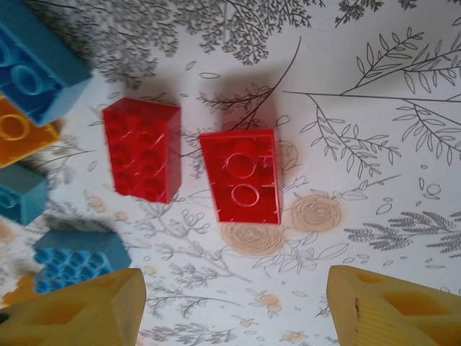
If a reach ended at the blue lego at (23,187) instead of the red lego at (142,130), which way must the arm go to fix it, left or right?
right

Which way should a virtual pan shift the view, right or left, so that the red lego at (142,130) drifts toward the centre?
left

